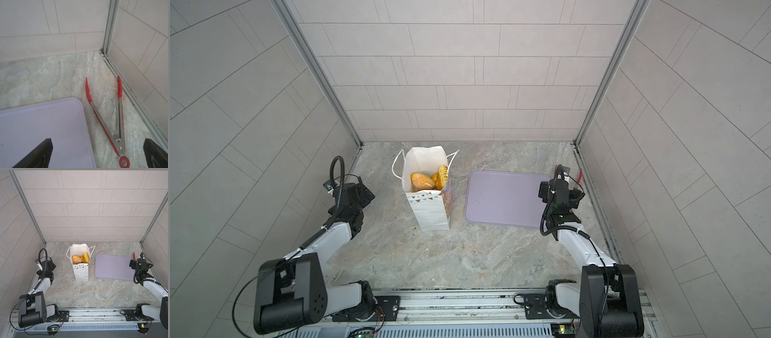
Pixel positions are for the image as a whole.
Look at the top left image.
**Question:** Would you say the lilac tray at pixel <25, 131> is less than 41cm from the gripper's fingertips? Write 1 for yes and 0 for no.
**Answer:** 1

